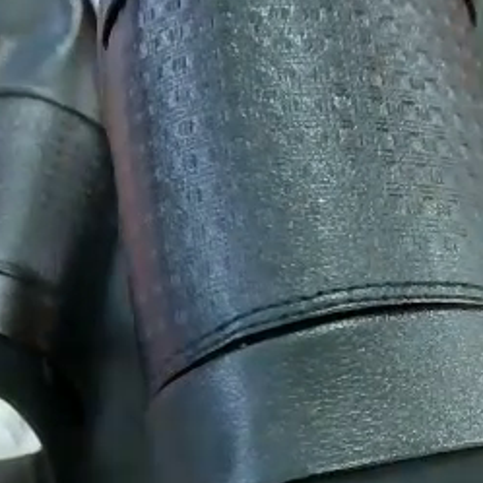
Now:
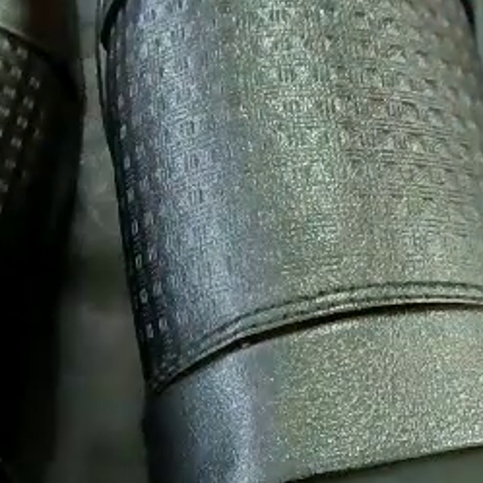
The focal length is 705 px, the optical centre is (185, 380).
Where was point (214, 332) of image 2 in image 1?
moved
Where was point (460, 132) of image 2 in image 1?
moved
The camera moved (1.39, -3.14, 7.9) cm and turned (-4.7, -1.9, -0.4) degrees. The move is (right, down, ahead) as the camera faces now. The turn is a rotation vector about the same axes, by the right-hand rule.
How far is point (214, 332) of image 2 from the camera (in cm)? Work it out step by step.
Same point in image 1: it moved, so can't triangulate
Depth ≈ 10.5 cm
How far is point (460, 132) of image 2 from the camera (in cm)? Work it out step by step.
Same point in image 1: it moved, so can't triangulate
Depth ≈ 10.7 cm
